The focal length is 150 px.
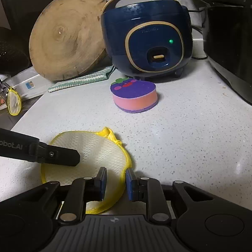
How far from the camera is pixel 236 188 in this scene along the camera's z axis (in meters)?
0.126

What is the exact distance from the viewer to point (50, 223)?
1.81 inches

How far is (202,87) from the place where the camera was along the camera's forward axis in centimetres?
29.3

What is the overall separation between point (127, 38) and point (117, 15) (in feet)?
0.185

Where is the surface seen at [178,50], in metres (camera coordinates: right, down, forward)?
(0.107, -0.151, 0.276)

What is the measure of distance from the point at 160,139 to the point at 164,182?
6.7 cm

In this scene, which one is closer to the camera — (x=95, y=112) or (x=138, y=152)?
(x=138, y=152)

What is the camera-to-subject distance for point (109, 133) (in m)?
0.218

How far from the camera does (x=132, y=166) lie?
7.40 inches

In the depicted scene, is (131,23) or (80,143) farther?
(131,23)

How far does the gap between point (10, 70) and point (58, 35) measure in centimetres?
40.1

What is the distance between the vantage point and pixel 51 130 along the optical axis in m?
0.302

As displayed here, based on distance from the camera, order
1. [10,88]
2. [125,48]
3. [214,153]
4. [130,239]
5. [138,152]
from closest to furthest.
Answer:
[130,239]
[214,153]
[138,152]
[125,48]
[10,88]

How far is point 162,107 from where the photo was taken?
0.270 m

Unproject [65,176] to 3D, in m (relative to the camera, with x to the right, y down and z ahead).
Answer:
(-0.065, 0.055, 0.156)

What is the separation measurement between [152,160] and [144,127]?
0.066 m

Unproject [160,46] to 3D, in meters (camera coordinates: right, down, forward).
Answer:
(0.069, -0.153, 0.268)

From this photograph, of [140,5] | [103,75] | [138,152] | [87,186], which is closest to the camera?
[87,186]

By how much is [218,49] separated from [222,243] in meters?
0.332

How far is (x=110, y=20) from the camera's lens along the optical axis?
0.273 m

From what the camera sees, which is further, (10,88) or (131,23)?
(10,88)

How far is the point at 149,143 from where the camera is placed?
8.32 inches

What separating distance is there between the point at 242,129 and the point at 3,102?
100.8cm
